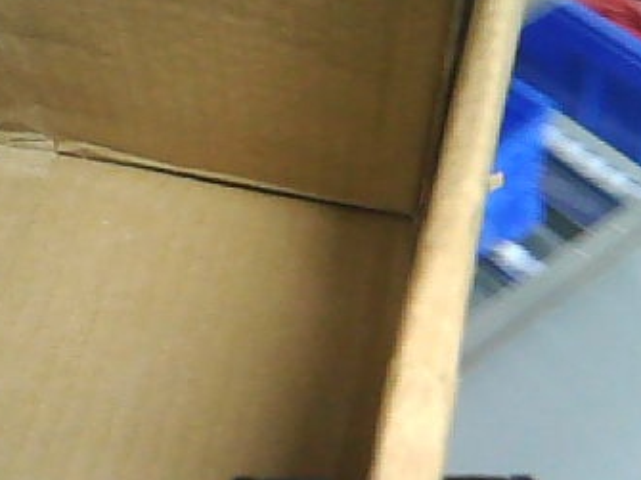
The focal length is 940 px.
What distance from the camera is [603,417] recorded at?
134.4 cm

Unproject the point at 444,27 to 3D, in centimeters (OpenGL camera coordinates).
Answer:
(3.6, 6.1, -27.6)

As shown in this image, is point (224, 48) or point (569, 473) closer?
point (224, 48)

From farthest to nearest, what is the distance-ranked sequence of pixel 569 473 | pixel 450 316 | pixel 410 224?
pixel 569 473 > pixel 410 224 > pixel 450 316

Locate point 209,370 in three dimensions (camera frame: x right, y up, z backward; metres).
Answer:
(-0.037, -0.043, -0.315)

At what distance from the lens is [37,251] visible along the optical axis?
33.3 cm

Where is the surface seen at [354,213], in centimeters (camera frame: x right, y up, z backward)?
(1.2, 1.0, -33.8)

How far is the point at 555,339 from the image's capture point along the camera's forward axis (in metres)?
1.43

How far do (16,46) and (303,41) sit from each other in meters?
0.09

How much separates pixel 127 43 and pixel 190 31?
2.3 cm

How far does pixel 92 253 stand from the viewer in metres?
0.33

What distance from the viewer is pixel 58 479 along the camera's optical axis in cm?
29.6

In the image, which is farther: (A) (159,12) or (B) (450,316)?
(A) (159,12)

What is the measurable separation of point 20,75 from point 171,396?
0.11 meters

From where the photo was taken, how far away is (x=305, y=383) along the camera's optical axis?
0.31 m

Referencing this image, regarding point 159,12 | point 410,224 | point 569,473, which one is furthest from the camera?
point 569,473

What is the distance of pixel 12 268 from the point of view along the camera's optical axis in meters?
0.33

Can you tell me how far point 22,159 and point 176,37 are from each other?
0.314 feet

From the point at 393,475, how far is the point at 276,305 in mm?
227

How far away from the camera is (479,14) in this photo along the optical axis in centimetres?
16.8

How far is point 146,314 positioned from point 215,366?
0.03 meters

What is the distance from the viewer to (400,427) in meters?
0.11

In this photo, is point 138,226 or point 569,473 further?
point 569,473
